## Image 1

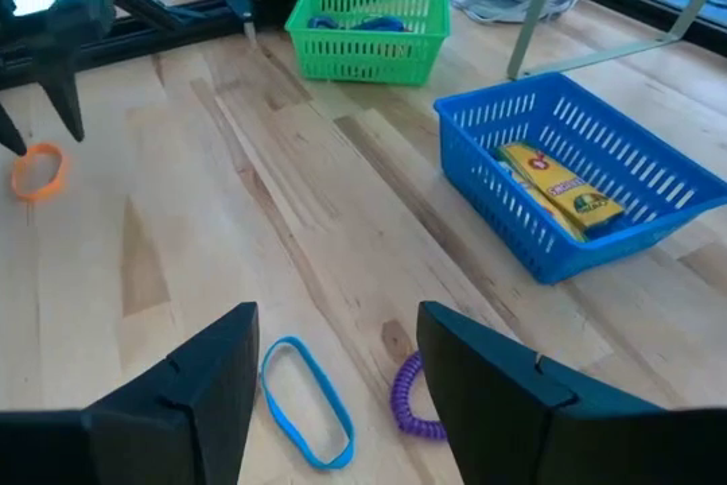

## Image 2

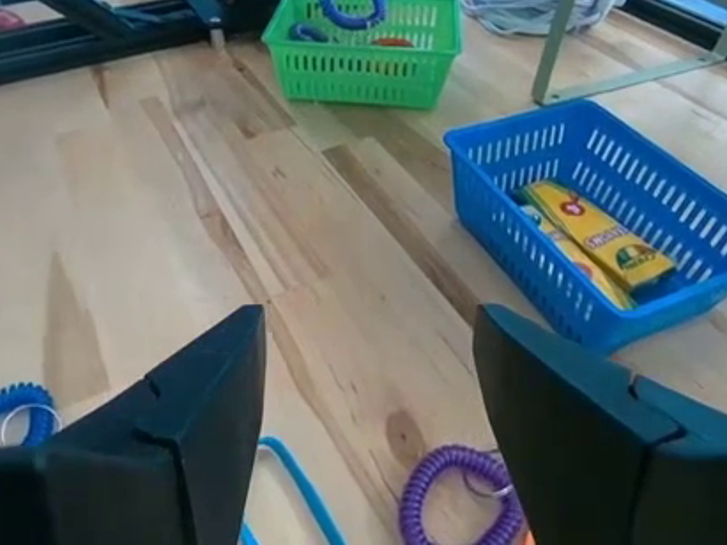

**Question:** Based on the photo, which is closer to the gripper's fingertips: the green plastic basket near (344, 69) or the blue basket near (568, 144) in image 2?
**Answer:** blue basket

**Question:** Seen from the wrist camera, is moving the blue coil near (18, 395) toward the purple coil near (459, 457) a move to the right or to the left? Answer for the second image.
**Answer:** right

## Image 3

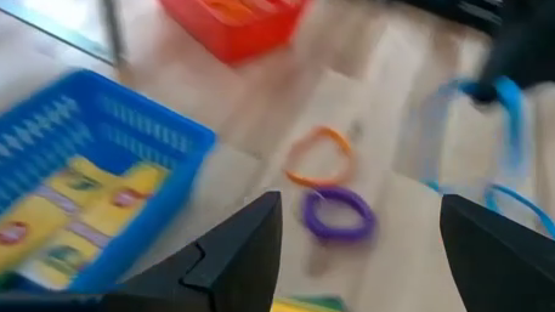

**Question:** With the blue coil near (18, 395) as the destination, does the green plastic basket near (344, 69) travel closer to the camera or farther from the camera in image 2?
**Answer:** closer

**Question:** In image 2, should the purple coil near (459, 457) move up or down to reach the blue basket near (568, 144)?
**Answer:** up

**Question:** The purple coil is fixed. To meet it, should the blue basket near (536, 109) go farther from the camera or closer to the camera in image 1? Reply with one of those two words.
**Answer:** closer

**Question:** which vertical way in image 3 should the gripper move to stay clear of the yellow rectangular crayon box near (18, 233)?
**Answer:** up

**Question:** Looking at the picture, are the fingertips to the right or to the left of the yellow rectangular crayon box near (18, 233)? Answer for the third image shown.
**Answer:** right

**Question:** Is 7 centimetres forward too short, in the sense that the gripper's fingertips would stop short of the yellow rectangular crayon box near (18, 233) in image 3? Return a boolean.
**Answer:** true

